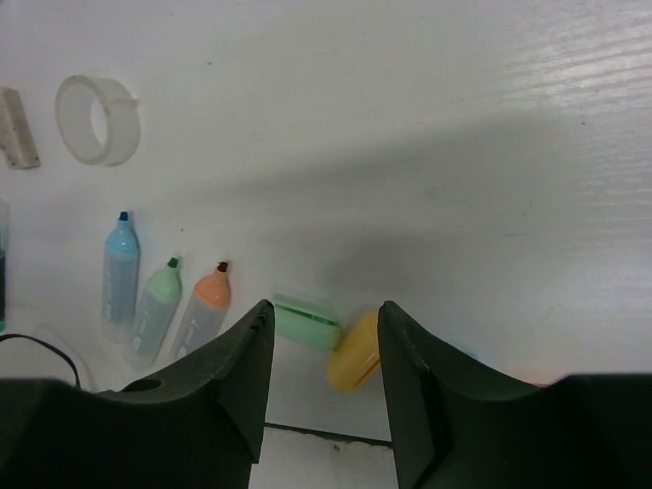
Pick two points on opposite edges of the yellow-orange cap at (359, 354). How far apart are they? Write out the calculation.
Actual span ≈ 2.1 cm
Edges: (344, 339), (374, 369)
Span in pixels = √((374 - 344)² + (369 - 339)²) = 42 px
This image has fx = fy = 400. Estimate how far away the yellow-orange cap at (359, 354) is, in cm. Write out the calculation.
Distance from the camera = focal length × actual span / span in pixels = 400 × 2.1 / 42 = 20.0 cm
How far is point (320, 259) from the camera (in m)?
0.21
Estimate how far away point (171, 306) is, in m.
0.26
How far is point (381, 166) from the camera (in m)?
0.18
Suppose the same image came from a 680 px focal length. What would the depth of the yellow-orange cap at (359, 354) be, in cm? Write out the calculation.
Distance from the camera = focal length × actual span / span in pixels = 680 × 2.1 / 42 = 34.0 cm
